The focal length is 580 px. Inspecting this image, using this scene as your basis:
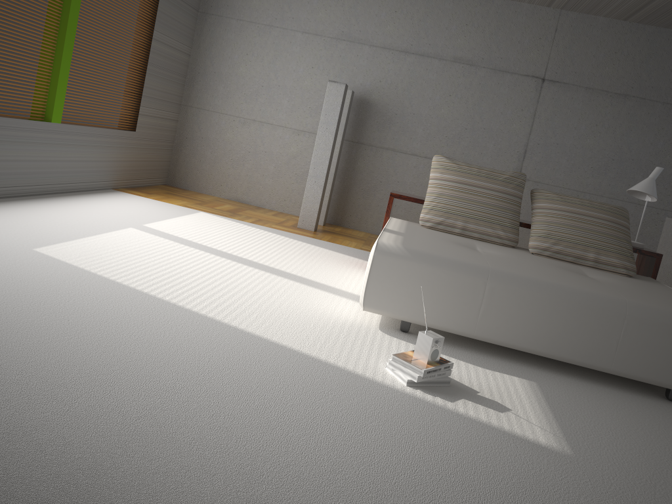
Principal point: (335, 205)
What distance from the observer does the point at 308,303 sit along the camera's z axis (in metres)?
3.67

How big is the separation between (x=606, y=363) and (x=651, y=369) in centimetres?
24

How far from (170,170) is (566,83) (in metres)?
5.14

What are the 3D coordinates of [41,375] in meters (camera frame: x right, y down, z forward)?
(-1.04, 0.60, 2.06)

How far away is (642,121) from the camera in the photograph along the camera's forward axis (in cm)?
685

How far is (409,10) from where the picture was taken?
7159 millimetres

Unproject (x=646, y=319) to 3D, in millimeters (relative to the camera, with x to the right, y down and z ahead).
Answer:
(1720, 629, 3211)

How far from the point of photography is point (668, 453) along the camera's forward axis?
2.57 m

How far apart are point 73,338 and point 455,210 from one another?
9.93ft

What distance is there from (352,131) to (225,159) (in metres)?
1.73

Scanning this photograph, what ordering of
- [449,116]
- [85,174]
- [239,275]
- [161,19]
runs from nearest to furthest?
[239,275] → [85,174] → [161,19] → [449,116]

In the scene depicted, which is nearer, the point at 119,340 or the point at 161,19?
the point at 119,340

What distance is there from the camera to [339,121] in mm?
6557

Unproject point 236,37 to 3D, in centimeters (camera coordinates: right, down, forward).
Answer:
(-129, -218, 750)

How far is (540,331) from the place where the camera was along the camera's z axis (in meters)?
3.30

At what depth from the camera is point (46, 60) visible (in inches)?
197

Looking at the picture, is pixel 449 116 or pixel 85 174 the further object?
pixel 449 116

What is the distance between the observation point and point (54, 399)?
1.92m

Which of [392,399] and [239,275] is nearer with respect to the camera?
[392,399]

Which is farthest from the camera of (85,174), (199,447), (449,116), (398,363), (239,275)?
(449,116)

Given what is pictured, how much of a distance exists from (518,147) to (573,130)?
669 millimetres

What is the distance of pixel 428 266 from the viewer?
337cm

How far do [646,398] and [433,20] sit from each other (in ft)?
16.9
